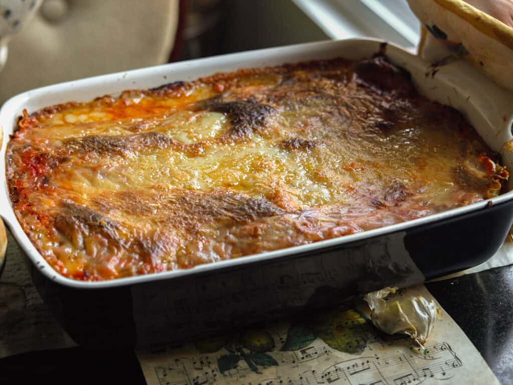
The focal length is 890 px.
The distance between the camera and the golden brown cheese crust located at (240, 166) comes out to 21.6 inches.
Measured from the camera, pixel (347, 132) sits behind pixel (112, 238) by 4.0 inches.
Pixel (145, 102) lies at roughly 24.3 inches from the camera.
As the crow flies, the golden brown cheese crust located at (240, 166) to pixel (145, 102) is 4.2 inches.
